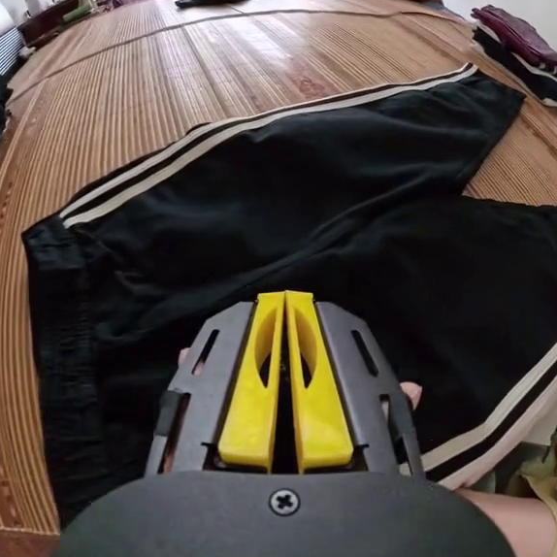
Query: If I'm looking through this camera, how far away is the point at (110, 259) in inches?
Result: 11.8 in
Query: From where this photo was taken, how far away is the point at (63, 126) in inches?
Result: 18.2 in
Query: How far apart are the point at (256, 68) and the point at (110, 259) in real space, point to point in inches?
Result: 21.8 in
